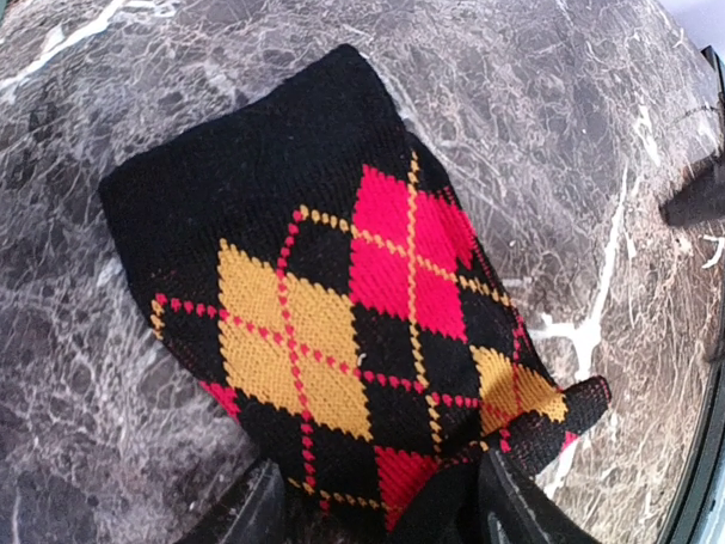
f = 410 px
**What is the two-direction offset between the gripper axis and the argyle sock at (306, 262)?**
Left 1.9 centimetres / up 4.5 centimetres

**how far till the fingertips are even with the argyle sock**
~2.9 centimetres

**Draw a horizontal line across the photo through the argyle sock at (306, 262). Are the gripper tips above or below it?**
Below

